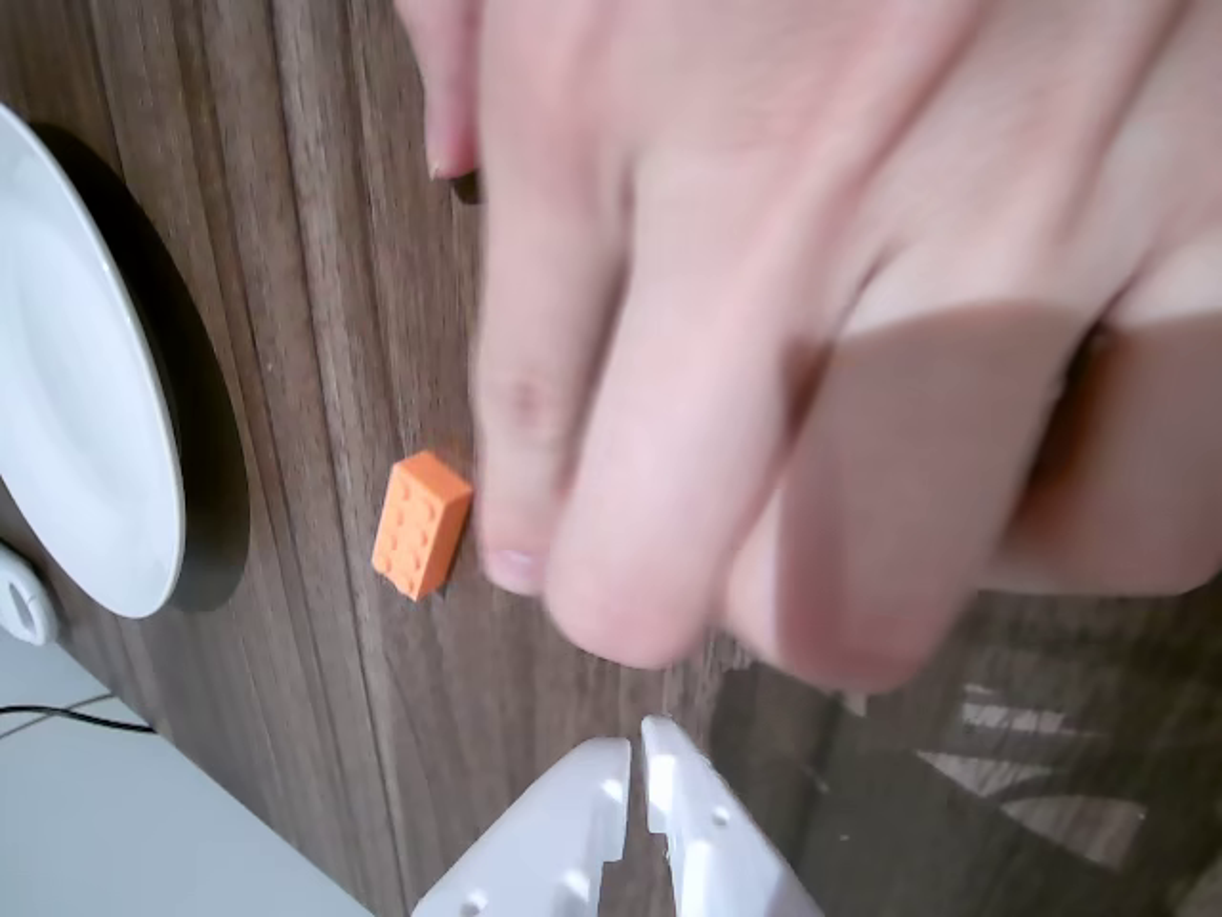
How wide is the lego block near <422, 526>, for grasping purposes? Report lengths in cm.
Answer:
2.0 centimeters
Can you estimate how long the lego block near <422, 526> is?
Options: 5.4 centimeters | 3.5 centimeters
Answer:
3.5 centimeters
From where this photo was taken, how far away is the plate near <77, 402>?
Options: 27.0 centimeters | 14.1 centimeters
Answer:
27.0 centimeters
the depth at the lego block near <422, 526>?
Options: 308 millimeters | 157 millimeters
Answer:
157 millimeters
